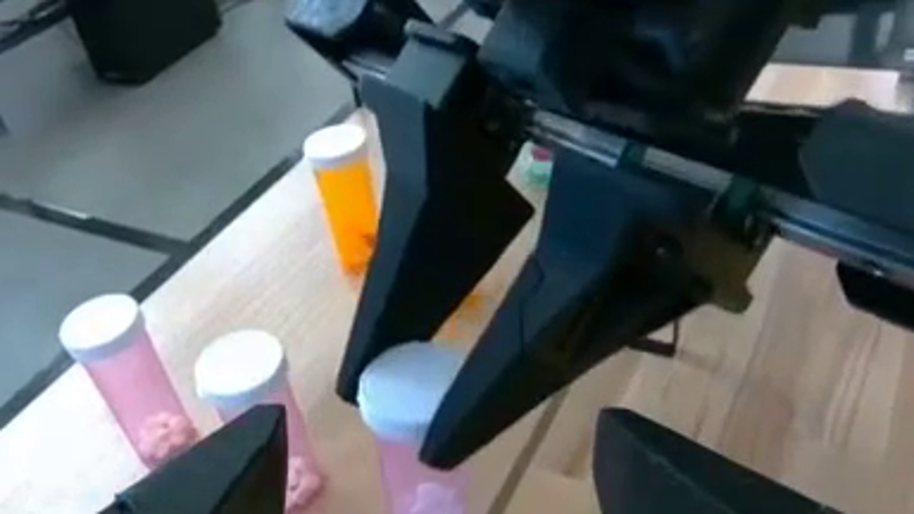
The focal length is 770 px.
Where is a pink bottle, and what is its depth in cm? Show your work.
Pixel: (103, 331)
Endpoints: (103, 397), (160, 358)
Size in pixels = sqrt((160 - 103)**2 + (397 - 358)**2) = 69 px
True size ~ 2.3 cm
Distance = focal length * true size / size in pixels = 770 * 2.3 / 69 = 25.7 cm
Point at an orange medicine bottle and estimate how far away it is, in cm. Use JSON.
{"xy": [336, 151], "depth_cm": 31.3}
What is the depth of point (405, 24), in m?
0.181
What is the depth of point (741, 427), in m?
0.423
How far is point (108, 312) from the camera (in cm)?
25.2
